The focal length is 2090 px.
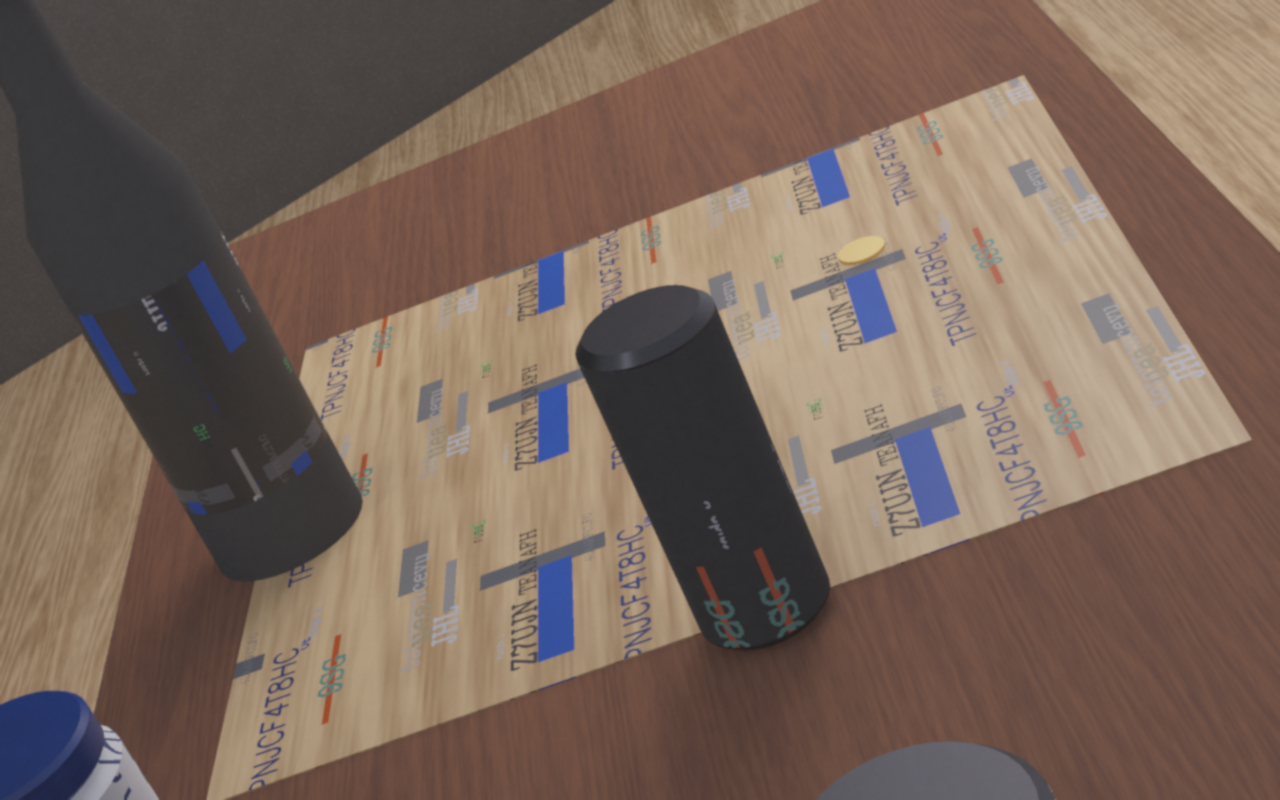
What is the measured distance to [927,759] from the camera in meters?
0.64

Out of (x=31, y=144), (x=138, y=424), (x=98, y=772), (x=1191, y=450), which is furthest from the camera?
(x=138, y=424)

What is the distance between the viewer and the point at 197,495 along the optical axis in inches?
37.69

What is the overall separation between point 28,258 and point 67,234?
2.38 m

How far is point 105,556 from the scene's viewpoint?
8.301 ft

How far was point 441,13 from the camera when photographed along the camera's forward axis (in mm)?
3474

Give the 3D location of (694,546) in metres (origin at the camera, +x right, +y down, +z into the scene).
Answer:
(0.020, 0.053, 0.755)

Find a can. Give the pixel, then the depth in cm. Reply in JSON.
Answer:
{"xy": [704, 466], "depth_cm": 73.7}

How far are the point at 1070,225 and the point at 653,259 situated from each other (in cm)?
24.2

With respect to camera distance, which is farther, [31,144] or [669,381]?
[31,144]

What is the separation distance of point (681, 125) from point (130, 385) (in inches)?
17.82

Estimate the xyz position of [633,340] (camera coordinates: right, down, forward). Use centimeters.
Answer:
(-0.2, -2.1, 72.6)

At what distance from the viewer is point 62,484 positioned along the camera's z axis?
276.7 centimetres

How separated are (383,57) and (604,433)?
2.56m

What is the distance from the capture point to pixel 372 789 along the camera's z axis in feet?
2.62

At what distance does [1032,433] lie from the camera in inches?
32.82

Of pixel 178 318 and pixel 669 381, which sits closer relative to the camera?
pixel 669 381

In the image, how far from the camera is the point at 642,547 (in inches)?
34.35
